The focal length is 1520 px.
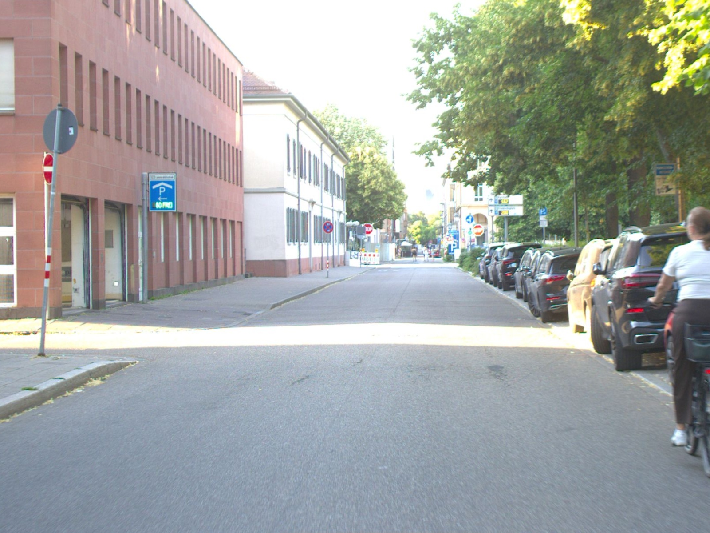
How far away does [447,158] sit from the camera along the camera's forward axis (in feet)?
171

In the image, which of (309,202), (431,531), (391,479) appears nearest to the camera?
(431,531)

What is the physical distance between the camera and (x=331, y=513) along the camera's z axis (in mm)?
8751

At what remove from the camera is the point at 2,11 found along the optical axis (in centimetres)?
2988

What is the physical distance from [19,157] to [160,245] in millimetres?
9478

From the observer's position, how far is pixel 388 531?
8288mm

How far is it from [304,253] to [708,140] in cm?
4313

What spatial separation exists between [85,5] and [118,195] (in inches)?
196

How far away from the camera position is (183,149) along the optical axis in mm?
45221

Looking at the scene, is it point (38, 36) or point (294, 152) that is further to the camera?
point (294, 152)

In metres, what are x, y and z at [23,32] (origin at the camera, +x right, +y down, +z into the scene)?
(-6.50, -4.54, 29.87)

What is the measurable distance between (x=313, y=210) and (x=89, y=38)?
47.7 meters

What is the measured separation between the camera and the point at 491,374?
60.0ft

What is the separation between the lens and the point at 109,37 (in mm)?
34228

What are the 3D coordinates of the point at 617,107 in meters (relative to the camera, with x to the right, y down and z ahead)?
(6.06, -3.66, 35.10)

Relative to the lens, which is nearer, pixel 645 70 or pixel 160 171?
pixel 645 70

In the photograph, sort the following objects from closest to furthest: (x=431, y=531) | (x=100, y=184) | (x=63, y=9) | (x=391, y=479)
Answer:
1. (x=431, y=531)
2. (x=391, y=479)
3. (x=63, y=9)
4. (x=100, y=184)

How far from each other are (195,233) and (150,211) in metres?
7.01

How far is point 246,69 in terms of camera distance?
204 feet

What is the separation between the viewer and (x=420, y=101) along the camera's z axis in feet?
161

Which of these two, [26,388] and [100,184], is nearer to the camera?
[26,388]

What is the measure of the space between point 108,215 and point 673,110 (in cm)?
1271

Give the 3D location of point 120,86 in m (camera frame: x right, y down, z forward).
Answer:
(-5.51, -4.19, 35.82)
